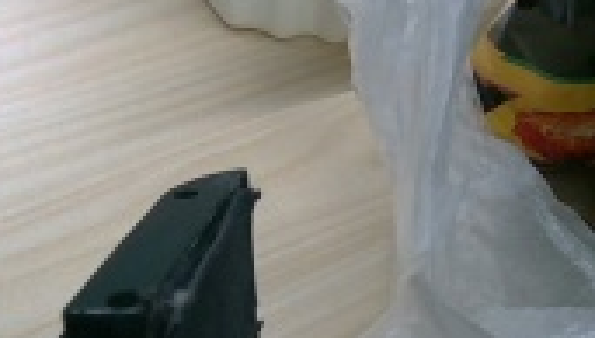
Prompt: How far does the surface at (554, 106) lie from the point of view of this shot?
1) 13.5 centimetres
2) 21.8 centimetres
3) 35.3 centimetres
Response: 2)

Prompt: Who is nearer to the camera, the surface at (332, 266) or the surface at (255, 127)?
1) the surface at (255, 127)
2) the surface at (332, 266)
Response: 2)

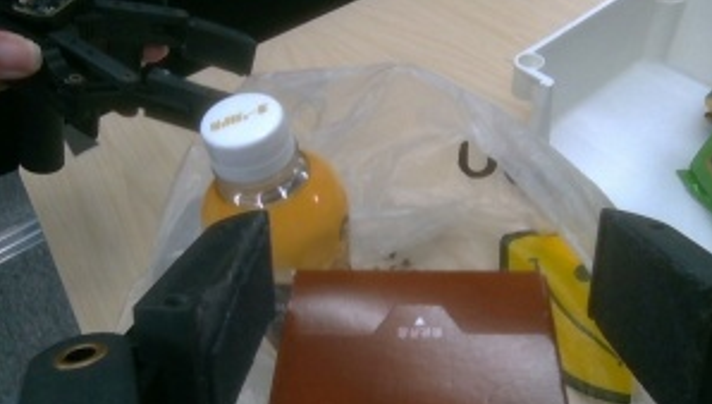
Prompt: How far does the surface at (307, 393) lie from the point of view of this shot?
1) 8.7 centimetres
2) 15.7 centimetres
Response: 1)

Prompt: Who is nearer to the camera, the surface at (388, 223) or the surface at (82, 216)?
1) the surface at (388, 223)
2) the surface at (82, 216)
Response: 1)

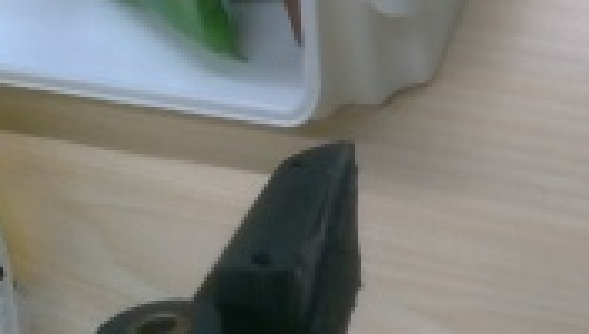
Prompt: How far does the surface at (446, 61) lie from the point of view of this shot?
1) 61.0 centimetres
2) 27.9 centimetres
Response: 2)

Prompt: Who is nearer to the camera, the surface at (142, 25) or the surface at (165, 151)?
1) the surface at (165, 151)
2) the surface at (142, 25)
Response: 1)

